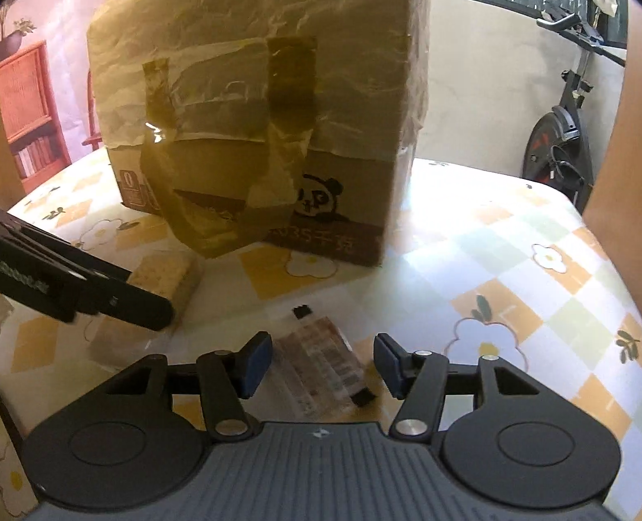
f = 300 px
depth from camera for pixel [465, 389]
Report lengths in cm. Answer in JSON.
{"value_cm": 8.4}
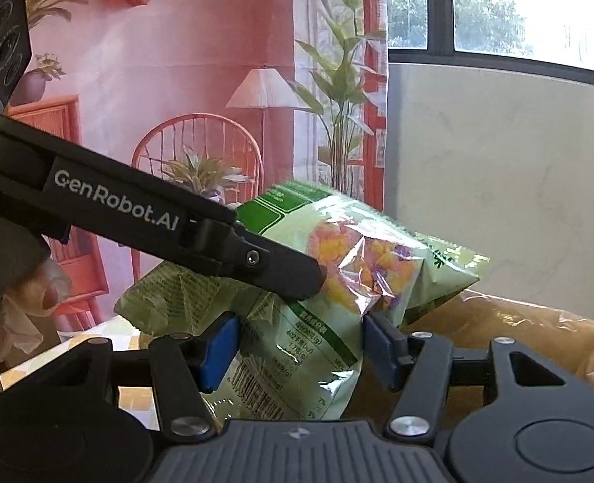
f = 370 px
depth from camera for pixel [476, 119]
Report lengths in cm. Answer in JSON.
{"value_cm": 129.5}
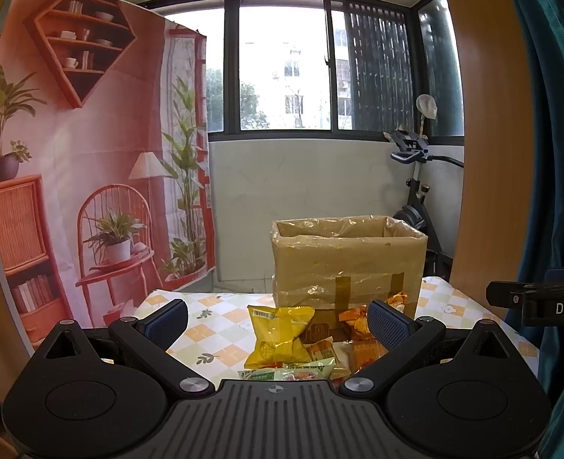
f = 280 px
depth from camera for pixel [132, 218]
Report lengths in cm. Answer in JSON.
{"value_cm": 112.1}
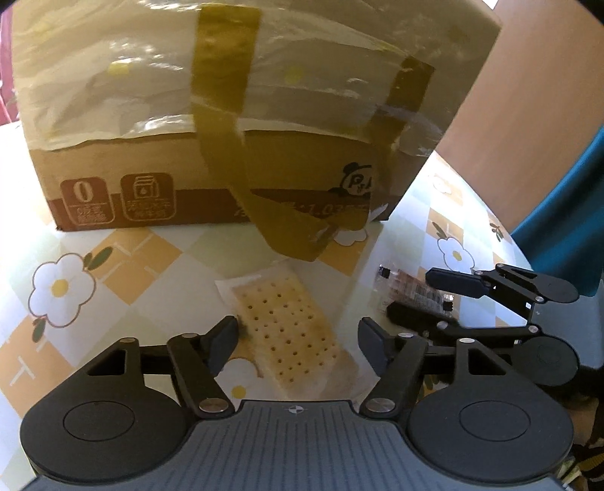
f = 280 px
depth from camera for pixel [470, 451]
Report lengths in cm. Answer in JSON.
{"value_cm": 3.8}
